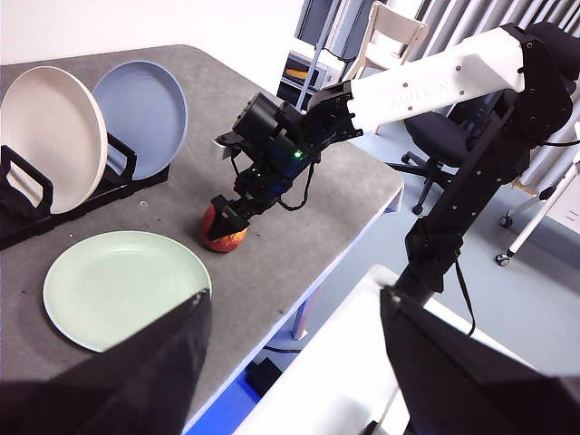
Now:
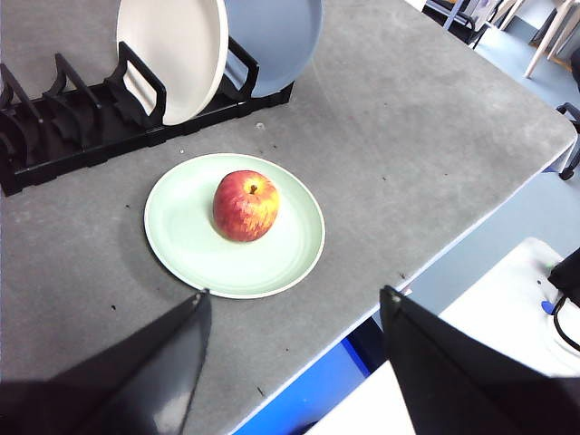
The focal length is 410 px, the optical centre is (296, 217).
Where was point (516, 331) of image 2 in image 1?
[371, 338]
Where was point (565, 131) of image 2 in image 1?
[393, 180]
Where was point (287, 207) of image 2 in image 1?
[176, 270]
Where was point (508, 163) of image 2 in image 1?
[354, 210]
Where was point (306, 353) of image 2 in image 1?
[207, 390]
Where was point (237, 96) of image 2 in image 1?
[119, 181]
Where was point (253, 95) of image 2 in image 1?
[134, 178]
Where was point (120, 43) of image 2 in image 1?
[3, 147]
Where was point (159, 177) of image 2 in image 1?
[53, 261]
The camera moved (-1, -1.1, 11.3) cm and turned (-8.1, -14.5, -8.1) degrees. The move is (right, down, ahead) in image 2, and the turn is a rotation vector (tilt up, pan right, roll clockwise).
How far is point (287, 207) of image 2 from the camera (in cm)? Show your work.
Match in image 1: (176, 270)
Lens distortion: small
Corrected for the turn = (176, 270) rotated by (8.1, 14.5, 8.1) degrees = (281, 201)
Disparity in x = 281 - 287 = -6 px, too small to triangulate
Depth ≈ 50.8 cm
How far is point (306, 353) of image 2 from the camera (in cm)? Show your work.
Match in image 1: (207, 390)
Lens distortion: small
Corrected for the turn = (207, 390) rotated by (8.1, 14.5, 8.1) degrees = (296, 315)
Disparity in y = 315 - 353 = -38 px
Pixels from centre = 315 - 217 = 98 px
Depth = (focal length · move down - pixels from centre · move ahead) / disparity = (410 · (-1.1) - 98 · 11.3) / (-38) = (-451 - 1107.4) / (-38) = -1558.4 / (-38) = 41.0 cm
